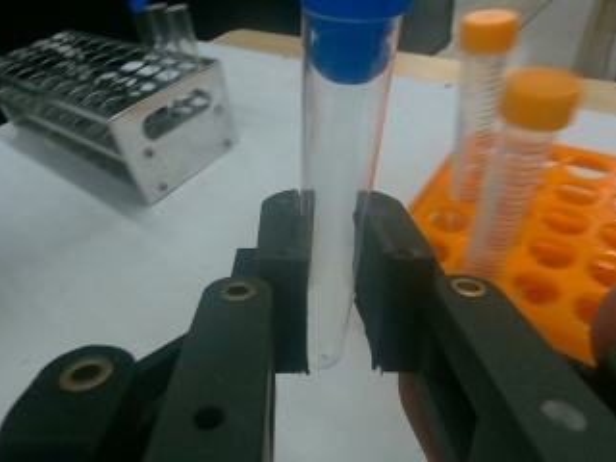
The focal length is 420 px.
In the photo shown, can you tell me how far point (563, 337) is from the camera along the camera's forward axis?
0.153m

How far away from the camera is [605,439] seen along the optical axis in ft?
0.147

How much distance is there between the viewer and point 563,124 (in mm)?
120

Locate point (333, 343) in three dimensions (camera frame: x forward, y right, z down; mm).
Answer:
(102, 6, 27)

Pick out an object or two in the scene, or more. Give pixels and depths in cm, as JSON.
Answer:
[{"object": "blue cap", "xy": [353, 47], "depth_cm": 5.2}]

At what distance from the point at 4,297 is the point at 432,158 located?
1.019 ft

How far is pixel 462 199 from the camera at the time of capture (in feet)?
0.681

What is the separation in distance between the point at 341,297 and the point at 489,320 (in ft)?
0.111

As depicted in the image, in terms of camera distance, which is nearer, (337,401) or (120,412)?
(120,412)

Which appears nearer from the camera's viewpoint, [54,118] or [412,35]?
[54,118]

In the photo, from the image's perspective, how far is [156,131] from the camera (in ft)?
0.986

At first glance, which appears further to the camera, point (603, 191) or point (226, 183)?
point (226, 183)

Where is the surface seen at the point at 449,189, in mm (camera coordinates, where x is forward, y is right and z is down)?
(212, 71, -21)

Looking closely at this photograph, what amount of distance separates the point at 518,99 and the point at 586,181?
0.384 feet

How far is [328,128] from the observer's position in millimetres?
61

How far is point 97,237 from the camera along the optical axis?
0.975 ft

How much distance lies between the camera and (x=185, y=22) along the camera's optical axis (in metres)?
0.302

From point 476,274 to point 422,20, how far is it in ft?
5.965
